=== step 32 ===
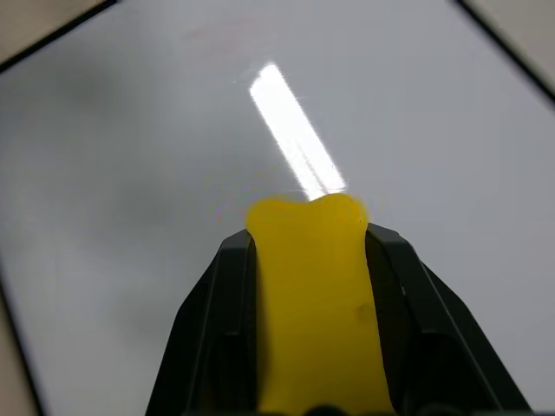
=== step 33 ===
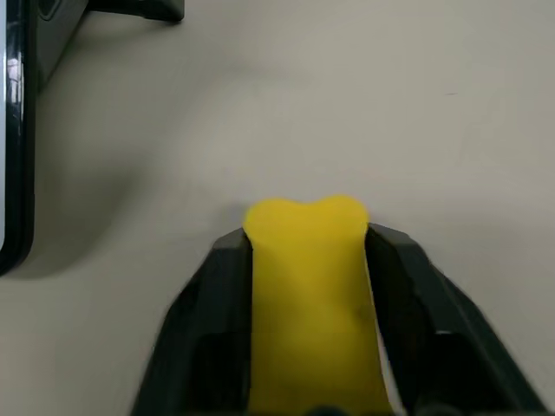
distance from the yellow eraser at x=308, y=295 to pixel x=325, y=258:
1 cm.
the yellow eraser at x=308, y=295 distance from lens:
8 cm.
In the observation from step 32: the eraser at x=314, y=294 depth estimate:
8 cm.
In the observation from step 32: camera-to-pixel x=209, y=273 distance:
8 cm.
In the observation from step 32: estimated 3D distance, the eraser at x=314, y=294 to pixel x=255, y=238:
2 cm.
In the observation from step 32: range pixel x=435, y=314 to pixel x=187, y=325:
5 cm.
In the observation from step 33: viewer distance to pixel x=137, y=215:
11 cm.
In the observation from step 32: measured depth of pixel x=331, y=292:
8 cm.
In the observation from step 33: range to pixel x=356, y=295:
8 cm.
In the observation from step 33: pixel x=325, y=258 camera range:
9 cm.
